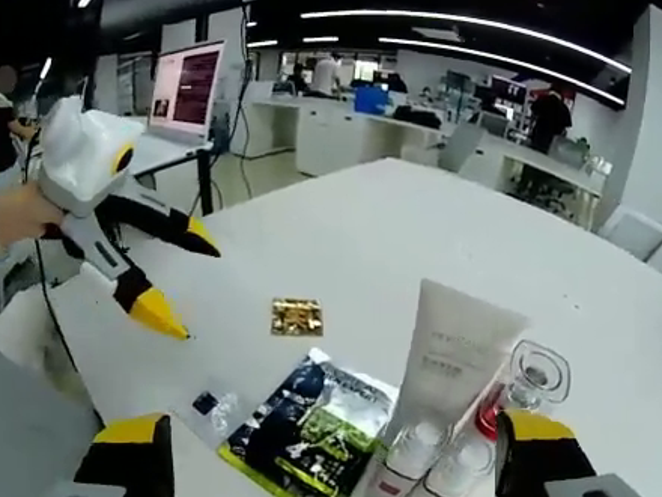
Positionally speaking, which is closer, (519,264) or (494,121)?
(519,264)

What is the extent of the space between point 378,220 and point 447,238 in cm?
14.9

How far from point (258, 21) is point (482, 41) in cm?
372.4

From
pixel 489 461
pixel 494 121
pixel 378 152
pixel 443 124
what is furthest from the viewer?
pixel 494 121

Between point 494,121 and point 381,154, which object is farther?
point 494,121

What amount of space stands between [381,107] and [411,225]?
2234mm

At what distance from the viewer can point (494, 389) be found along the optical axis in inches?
5.90

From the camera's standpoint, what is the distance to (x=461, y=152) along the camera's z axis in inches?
74.82

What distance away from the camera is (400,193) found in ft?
2.73

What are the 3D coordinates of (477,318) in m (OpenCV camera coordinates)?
(0.073, 0.034, 0.144)

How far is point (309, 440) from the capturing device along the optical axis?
0.803 ft

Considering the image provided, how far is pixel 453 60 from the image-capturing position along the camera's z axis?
450.8 centimetres

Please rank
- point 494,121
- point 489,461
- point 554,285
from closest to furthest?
point 489,461, point 554,285, point 494,121

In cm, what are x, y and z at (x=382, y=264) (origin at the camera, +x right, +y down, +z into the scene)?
(8.4, 2.5, 51.6)

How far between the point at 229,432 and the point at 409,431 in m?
0.18

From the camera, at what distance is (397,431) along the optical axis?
0.20 m

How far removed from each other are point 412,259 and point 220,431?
0.41m

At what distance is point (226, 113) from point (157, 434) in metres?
4.10

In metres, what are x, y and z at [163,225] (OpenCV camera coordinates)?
(-0.153, -0.024, 0.263)

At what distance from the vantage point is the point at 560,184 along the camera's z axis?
2.68m

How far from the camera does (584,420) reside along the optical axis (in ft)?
0.82

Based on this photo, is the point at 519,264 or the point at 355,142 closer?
the point at 519,264

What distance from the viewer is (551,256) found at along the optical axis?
1.992 feet
